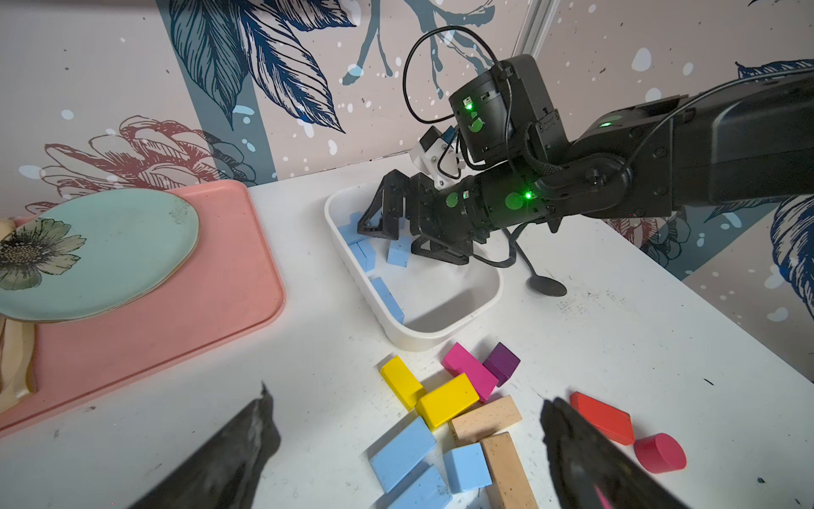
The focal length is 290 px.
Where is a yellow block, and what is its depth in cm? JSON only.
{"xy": [453, 396], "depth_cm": 29.2}
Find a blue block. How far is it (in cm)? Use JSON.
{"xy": [413, 442], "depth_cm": 27.2}
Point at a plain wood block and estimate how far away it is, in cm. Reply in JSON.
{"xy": [496, 416], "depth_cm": 29.9}
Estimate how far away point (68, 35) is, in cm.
30.5
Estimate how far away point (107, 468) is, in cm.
24.0
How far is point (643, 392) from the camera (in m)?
0.357
